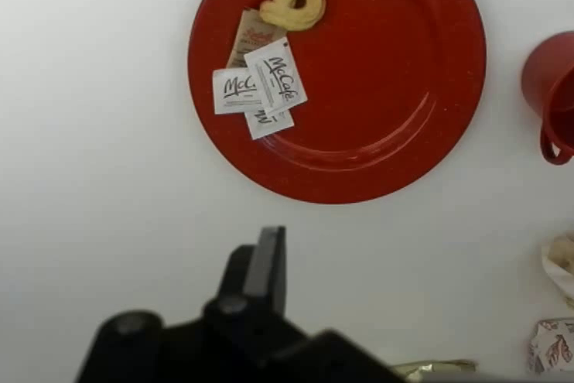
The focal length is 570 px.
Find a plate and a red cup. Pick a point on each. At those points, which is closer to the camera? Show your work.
Plate: pixel (378, 54), depth ≈ 51.5 cm
Red cup: pixel (551, 74), depth ≈ 45.9 cm
Compare the depths: 45.9 < 51.5
Closer to the camera: red cup
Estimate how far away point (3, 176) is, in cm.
57.8
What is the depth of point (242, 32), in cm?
49.1
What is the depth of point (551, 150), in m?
0.551
